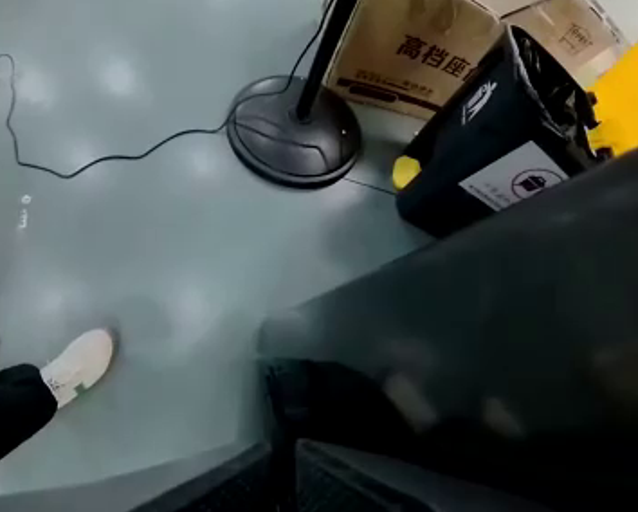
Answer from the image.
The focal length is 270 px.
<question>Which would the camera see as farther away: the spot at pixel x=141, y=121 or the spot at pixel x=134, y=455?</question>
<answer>the spot at pixel x=141, y=121</answer>
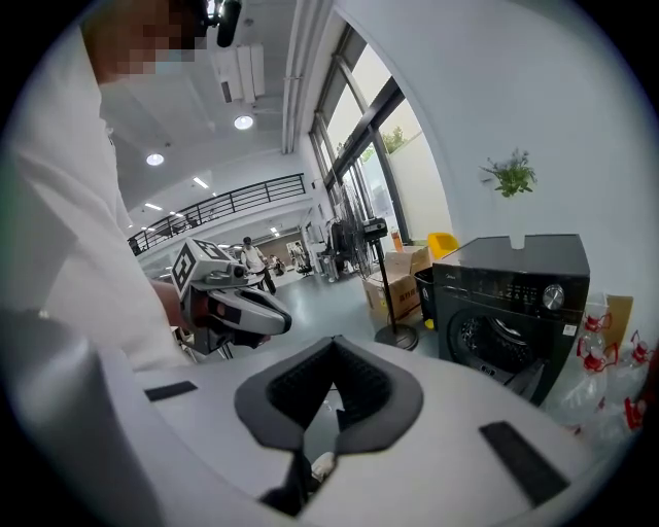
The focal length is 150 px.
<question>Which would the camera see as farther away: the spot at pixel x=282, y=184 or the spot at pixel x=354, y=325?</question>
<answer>the spot at pixel x=282, y=184</answer>
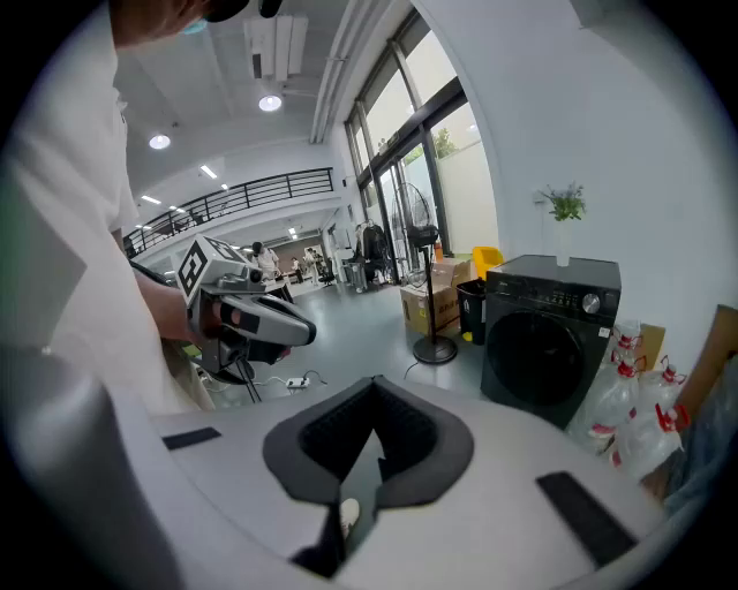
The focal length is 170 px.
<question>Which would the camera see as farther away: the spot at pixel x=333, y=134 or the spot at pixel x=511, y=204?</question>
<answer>the spot at pixel x=333, y=134</answer>
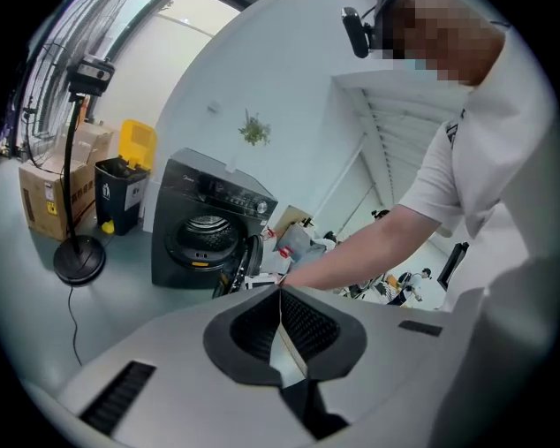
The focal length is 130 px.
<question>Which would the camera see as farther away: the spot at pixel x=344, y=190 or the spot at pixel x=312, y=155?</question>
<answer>the spot at pixel x=344, y=190</answer>
